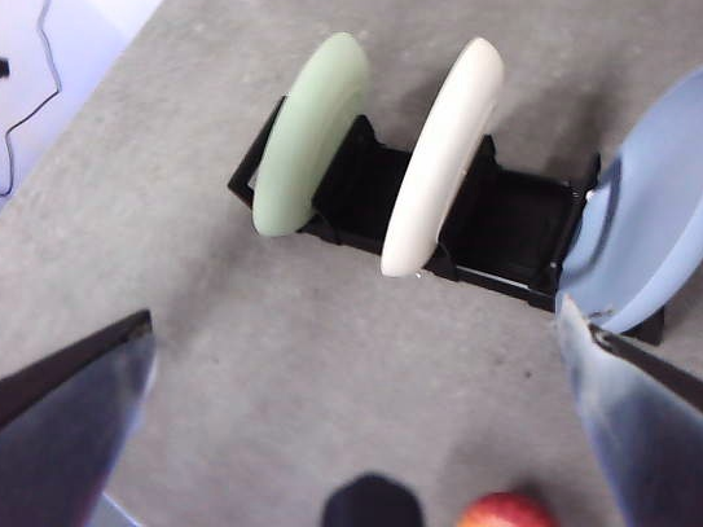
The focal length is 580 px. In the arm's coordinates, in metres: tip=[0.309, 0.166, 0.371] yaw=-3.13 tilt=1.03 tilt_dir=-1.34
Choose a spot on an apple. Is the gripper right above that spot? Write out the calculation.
Apple: pixel (499, 508)
Going straight down, the gripper lands: below the picture
Gap right in the picture ≈ -0.013 m
Gap up in the picture ≈ 0.008 m
Picture right, in the arm's axes = (cos(yaw), sin(yaw)) = (cos(-3.13), sin(-3.13)) = (-1.000, -0.012)
Picture up, in the arm's axes = (-sin(yaw), cos(yaw)) = (0.012, -1.000)
Move = gap right × picture right + gap up × picture up = -0.013 × (-1.000, -0.012) + 0.008 × (0.012, -1.000) = (0.013, -0.008) m
Goal = tip + move = (0.309, 0.166) + (0.013, -0.008) = (0.322, 0.158) m
Distance to move = √(0.013² + (-0.008)²) = 0.015 m
Lined up (within 0.02 m)? 0.015 < 0.02, so yes
